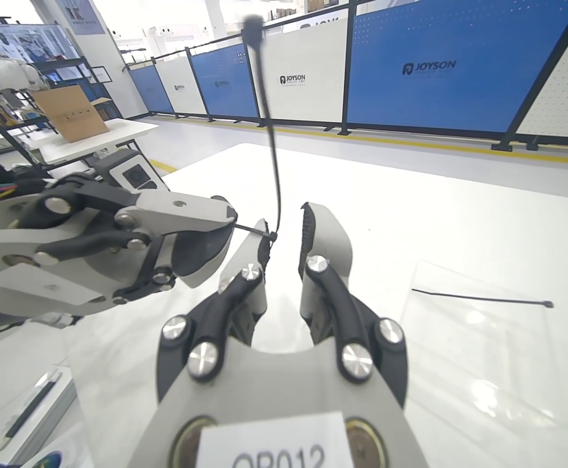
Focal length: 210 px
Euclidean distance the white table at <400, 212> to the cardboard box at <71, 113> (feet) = 5.4
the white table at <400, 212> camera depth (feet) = 1.1
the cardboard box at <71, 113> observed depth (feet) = 3.5
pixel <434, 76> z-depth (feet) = 5.3
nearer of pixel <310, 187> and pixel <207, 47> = pixel <310, 187>
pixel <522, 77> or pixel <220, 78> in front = pixel <522, 77>
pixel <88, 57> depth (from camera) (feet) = 10.2
